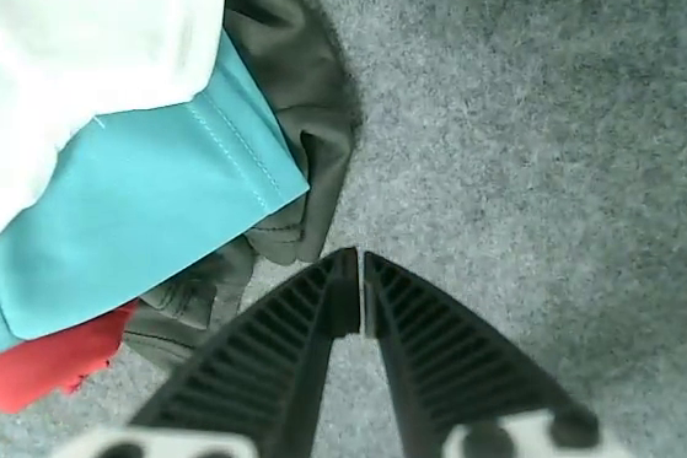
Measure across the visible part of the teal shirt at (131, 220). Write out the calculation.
True span ≈ 5.3 cm
Endpoints: (76, 134), (167, 277)
Span in the image = √((167 - 76)² + (277 - 134)²) = 169 px
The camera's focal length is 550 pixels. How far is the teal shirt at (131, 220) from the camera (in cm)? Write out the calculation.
Depth = focal length · true span / span in the image = 550 · 5.3 / 169 = 17.2 cm
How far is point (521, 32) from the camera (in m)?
0.220
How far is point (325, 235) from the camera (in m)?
0.234
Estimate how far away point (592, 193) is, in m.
0.233
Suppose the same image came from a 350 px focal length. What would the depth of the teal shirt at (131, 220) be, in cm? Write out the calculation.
Depth = focal length · true span / span in the image = 350 · 5.3 / 169 = 11.0 cm
